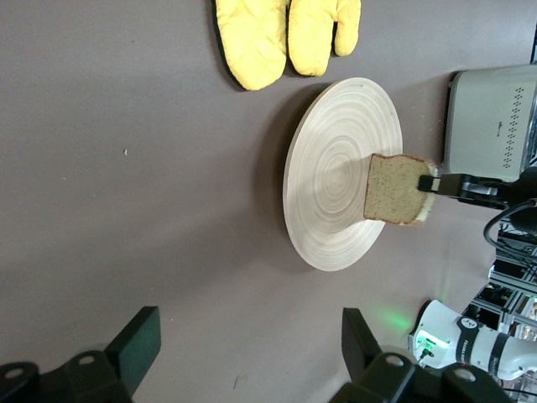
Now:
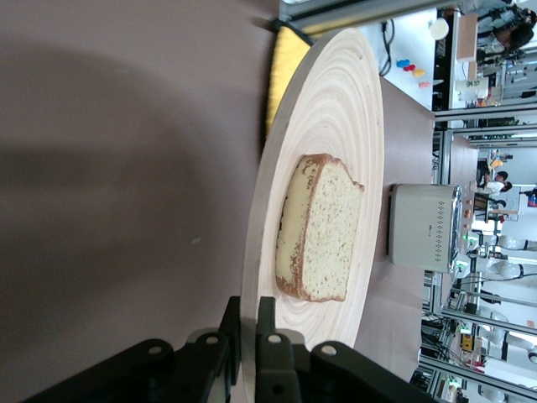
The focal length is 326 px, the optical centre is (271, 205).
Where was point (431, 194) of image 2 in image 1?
[506, 80]
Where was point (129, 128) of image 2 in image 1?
out of view
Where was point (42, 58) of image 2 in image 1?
out of view
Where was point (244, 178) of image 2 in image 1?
[194, 74]
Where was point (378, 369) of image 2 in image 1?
on the gripper
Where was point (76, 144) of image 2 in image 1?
out of view
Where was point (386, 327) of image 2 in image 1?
[439, 242]
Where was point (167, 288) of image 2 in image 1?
[100, 205]
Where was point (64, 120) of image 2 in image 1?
out of view
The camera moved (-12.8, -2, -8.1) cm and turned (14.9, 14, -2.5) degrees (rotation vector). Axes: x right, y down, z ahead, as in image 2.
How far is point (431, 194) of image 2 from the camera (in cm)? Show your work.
Same point in image 1: (506, 80)
Lens distortion: small
Without the rotation = (506, 80) rotated by (-14.9, -14, 2.5) degrees = (395, 187)
Disparity in x = 395 − 431 = -36 px
Pixels from centre = 395 − 271 = 124 px
Depth = (focal length × move right − pixels from centre × move ahead) ÷ disparity = (326 × (-12.8) − 124 × (-8.1)) ÷ (-36) = (-4172.8 − (-1004.4)) ÷ (-36) = -3168.4 ÷ (-36) = 88.0 cm
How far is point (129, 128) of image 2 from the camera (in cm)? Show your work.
Same point in image 1: out of view, so can't triangulate
Estimated depth ≈ 29.0 cm
